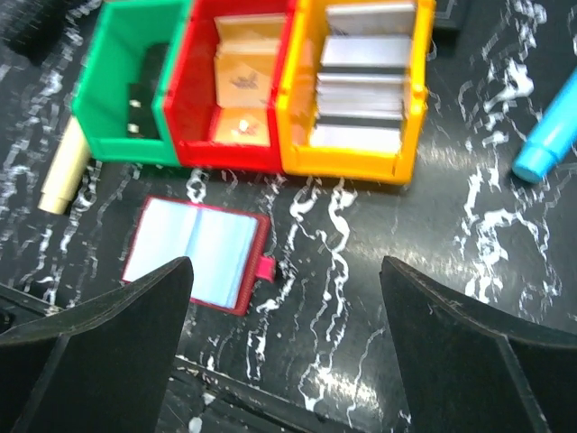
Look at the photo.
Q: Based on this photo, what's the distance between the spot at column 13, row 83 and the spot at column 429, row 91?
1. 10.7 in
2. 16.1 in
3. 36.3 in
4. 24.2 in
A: 4
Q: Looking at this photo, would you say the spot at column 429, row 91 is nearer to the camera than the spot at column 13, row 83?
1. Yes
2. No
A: 1
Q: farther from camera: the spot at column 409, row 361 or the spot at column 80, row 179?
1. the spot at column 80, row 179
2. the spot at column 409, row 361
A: 1
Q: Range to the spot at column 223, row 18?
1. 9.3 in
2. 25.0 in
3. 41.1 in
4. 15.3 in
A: 4
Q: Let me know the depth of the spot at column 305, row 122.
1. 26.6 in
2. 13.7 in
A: 2
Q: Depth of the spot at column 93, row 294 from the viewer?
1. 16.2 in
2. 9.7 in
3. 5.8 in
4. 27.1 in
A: 1
